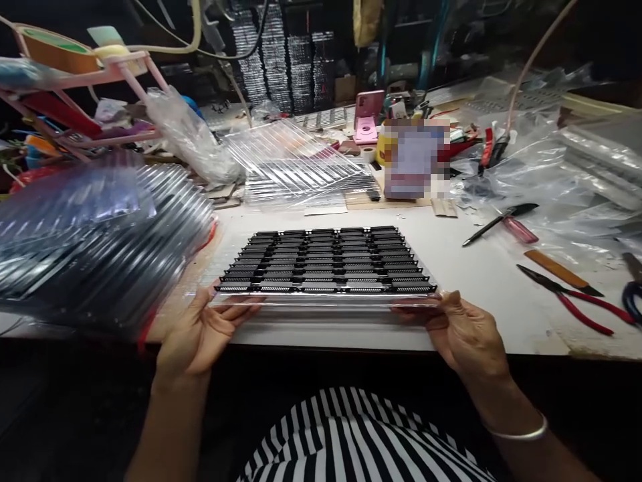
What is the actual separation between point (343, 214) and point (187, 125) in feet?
1.604

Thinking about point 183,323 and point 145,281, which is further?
point 145,281

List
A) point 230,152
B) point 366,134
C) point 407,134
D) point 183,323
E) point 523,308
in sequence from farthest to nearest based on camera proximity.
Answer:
point 366,134, point 230,152, point 407,134, point 523,308, point 183,323

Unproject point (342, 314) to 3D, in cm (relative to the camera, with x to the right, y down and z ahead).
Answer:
(2.6, 12.3, 26.8)

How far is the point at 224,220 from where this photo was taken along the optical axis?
48.0 centimetres

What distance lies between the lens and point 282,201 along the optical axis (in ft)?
1.651

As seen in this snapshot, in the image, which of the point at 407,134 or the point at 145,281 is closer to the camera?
the point at 145,281

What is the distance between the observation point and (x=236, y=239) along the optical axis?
0.422 metres

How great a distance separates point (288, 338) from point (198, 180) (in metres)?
0.602

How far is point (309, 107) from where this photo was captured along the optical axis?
234.8 centimetres

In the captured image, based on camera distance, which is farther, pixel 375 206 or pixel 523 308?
pixel 375 206

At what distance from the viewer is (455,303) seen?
24.2 centimetres

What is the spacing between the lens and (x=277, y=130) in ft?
1.817

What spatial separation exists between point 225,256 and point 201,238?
127mm

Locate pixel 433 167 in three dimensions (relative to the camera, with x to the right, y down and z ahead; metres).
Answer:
(0.231, -0.201, 0.451)

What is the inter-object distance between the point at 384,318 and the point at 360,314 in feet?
0.105

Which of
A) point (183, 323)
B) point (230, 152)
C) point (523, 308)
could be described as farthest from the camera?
point (230, 152)

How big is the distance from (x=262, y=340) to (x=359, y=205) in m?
0.385

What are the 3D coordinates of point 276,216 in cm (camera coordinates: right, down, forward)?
(-10.4, -7.6, 47.4)

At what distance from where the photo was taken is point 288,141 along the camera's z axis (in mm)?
534

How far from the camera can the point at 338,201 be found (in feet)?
1.648

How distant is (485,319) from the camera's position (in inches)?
9.38

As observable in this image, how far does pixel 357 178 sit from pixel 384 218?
148 millimetres
